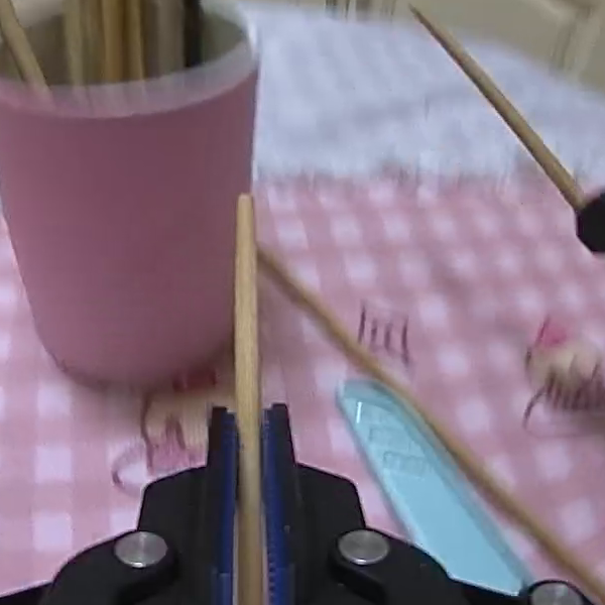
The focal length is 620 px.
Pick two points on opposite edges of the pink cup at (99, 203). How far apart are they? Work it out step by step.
Actual span ≈ 7.1 cm
Edges: (7, 221), (250, 176)
Span in pixels = √((250 - 7)² + (221 - 176)²) = 247 px
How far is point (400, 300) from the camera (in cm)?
24.3
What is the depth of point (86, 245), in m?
0.162
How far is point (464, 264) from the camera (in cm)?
25.9
